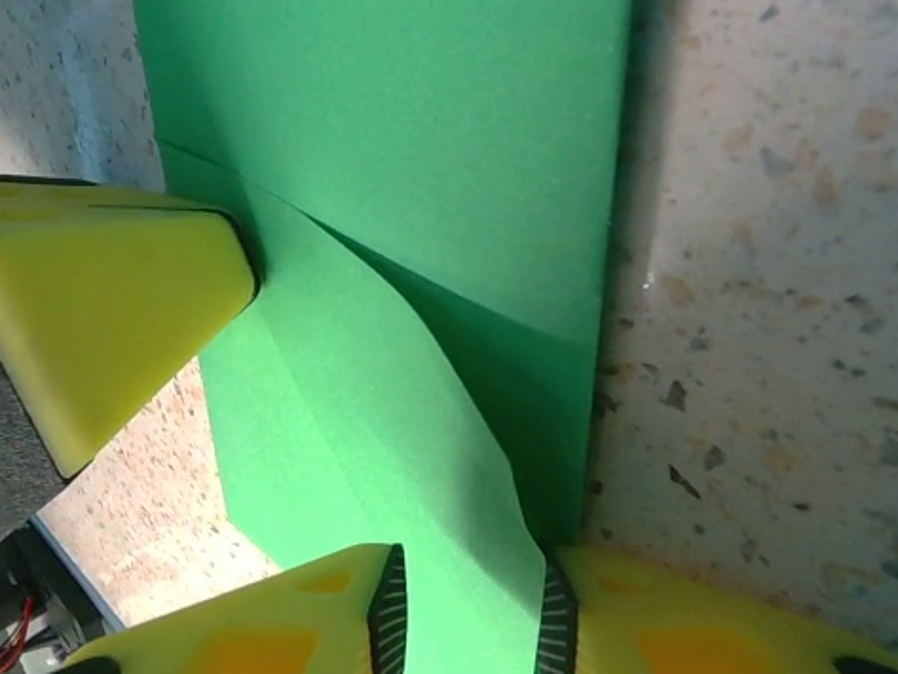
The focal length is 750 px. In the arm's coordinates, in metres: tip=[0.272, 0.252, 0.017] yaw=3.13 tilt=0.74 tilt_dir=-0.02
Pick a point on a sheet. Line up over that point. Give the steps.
Sheet: at (399, 52)
Where the gripper would land: (514, 543)
Error right in the image ≈ -0.019 m
Error up in the image ≈ 0.061 m
Image right, in the arm's axes = (cos(yaw), sin(yaw)) = (cos(3.13), sin(3.13)) = (-1.000, 0.012)
Image up, in the arm's axes = (-sin(yaw), cos(yaw)) = (-0.012, -1.000)
Move = error right · image right + error up · image up = -0.019 · (-1.000, 0.012) + 0.061 · (-0.012, -1.000) = (0.018, -0.061) m
New position = tip + move = (0.272, 0.252) + (0.018, -0.061) = (0.290, 0.191) m
Length of the move = √(0.018² + (-0.061)²) = 0.064 m
Lined up already (within 0.02 m)? 0.064 ≥ 0.02, so no
